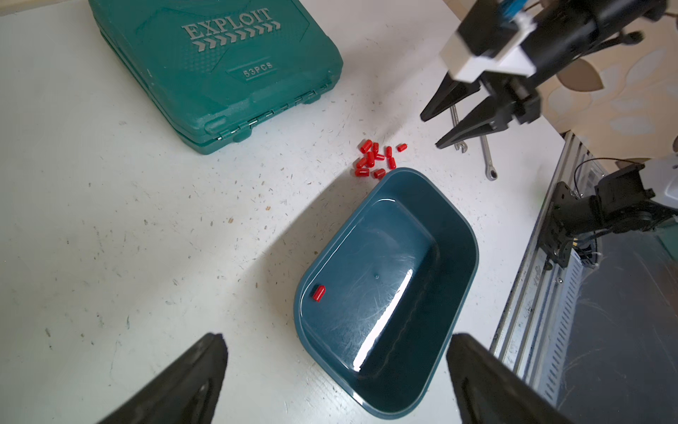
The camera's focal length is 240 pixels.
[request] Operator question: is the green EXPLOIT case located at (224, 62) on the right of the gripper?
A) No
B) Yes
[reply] A
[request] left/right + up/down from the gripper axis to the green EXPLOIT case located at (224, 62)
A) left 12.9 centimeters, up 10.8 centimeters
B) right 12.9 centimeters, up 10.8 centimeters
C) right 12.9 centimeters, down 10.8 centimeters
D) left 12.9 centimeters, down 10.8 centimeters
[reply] A
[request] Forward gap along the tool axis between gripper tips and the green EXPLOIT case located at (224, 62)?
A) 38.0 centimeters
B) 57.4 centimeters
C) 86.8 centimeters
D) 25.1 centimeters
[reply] D
